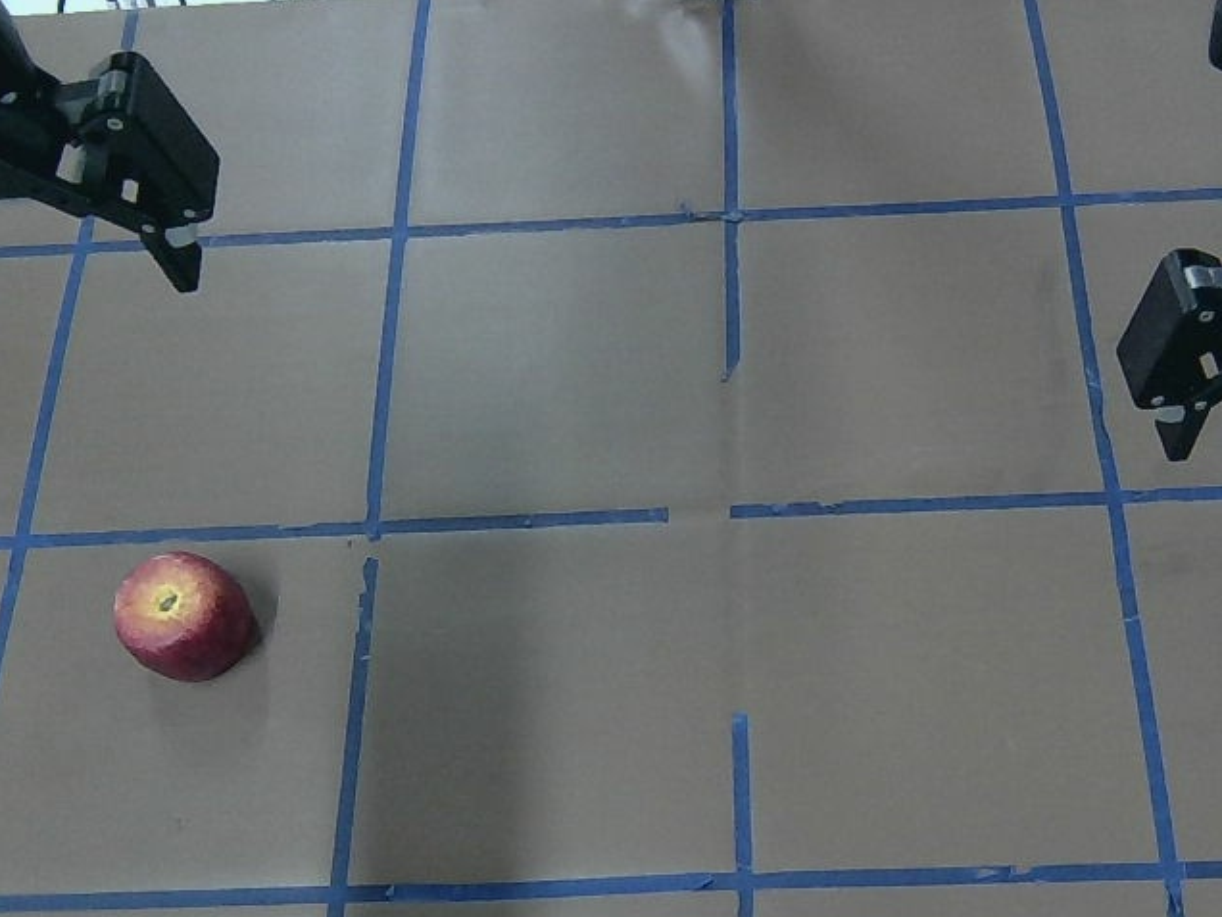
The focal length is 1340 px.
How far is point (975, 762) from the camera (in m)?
0.81
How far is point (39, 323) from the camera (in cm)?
98.3
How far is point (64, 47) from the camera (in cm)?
109.3
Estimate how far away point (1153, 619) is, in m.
0.84
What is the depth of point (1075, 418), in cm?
89.8
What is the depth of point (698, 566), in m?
0.87
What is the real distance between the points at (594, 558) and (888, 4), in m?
0.51
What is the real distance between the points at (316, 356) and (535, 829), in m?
0.38
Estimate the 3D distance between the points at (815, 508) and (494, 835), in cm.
28.9
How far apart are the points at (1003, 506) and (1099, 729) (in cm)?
15.6
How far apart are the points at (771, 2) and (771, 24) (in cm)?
2.3
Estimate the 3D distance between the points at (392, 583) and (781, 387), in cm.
29.1
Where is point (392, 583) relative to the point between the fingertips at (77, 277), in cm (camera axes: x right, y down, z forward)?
4.6, 13.5, 34.0
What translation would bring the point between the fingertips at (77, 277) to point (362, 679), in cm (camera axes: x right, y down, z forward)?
3.2, 19.5, 31.6
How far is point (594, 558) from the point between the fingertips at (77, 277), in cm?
40.0
